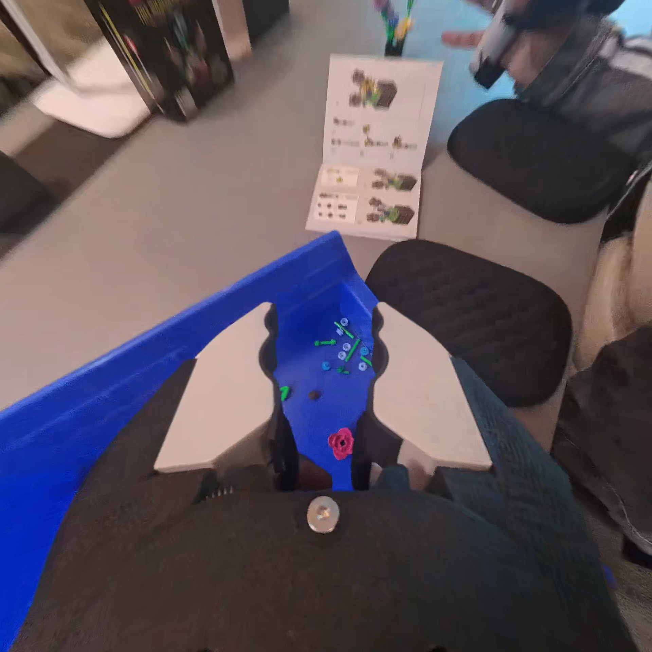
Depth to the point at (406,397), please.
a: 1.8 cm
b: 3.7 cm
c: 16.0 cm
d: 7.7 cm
d
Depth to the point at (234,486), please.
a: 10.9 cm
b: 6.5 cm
b
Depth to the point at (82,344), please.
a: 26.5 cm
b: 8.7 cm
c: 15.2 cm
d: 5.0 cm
a
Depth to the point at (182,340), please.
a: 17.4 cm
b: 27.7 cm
a
